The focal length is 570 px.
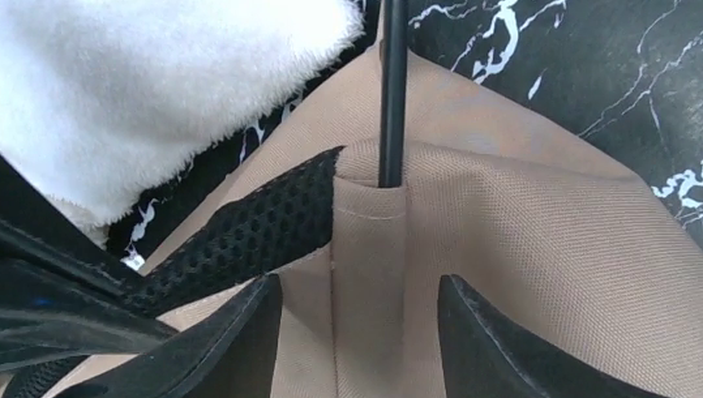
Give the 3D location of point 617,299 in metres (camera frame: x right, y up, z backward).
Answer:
(0.075, -0.028, -0.157)

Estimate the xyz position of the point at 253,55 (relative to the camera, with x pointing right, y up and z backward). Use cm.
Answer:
(-3.9, 5.8, -23.0)

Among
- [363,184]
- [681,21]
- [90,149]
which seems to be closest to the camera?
[363,184]

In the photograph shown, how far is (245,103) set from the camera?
0.800 feet

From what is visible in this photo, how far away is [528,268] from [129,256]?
0.932ft

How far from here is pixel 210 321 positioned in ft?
0.351

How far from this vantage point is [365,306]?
0.153 m

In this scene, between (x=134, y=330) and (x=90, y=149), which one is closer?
(x=134, y=330)

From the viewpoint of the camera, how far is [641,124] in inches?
8.82

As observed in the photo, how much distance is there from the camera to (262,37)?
22.7 cm

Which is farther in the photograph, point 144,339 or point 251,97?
point 251,97

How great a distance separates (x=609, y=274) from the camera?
157 millimetres

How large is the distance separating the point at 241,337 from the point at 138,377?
0.024m

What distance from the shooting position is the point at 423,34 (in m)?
0.260

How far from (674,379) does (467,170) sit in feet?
0.276

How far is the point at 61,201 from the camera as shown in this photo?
0.276 m

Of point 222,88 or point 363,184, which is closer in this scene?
point 363,184

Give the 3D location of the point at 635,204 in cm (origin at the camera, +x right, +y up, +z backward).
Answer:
(8.2, -0.1, -16.1)

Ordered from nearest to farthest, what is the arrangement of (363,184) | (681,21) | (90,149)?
(363,184) < (681,21) < (90,149)

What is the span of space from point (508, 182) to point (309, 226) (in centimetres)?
5.6

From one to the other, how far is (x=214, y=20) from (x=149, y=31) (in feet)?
0.086

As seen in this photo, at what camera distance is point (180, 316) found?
0.562 ft
